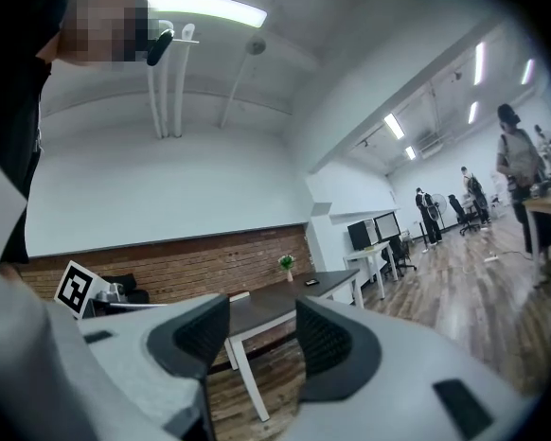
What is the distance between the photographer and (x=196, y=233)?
1240 millimetres

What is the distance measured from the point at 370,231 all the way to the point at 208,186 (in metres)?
2.62

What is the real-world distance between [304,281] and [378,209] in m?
3.41

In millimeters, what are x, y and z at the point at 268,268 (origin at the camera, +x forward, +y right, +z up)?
(1622, -81, -562)

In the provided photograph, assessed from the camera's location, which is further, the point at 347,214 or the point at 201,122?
the point at 347,214

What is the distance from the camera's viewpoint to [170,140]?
1391 millimetres

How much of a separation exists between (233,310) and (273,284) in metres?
0.73

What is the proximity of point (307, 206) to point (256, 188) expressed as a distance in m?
0.75

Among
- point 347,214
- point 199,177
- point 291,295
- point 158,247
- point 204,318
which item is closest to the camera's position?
point 204,318

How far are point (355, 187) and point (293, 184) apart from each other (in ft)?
6.38

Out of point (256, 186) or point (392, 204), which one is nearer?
point (256, 186)

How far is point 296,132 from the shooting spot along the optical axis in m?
2.09

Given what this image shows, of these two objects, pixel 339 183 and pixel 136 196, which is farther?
pixel 339 183

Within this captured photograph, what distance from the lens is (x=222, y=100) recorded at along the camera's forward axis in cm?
149.8

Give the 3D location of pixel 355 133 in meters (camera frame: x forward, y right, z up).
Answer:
(1.451, 0.949, 1.022)

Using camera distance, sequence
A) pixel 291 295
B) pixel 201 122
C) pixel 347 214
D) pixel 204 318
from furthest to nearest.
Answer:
pixel 347 214, pixel 201 122, pixel 291 295, pixel 204 318

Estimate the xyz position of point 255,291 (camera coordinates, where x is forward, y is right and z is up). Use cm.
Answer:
(139.1, -20.8, -74.2)

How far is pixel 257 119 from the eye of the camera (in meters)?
2.00

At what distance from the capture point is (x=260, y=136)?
217.1 centimetres

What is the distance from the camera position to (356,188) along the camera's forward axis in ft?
10.38

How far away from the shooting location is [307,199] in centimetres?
198.0

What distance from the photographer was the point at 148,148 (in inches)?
48.01

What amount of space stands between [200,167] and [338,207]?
226.2 centimetres
